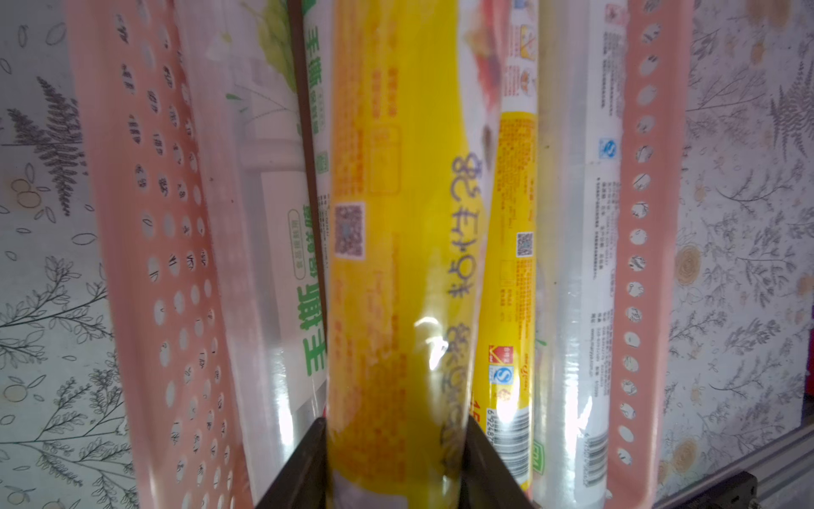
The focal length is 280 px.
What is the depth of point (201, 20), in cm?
11.2
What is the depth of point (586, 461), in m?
0.163
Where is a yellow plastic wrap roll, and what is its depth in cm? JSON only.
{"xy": [416, 51], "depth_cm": 5.5}
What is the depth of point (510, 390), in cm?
15.0
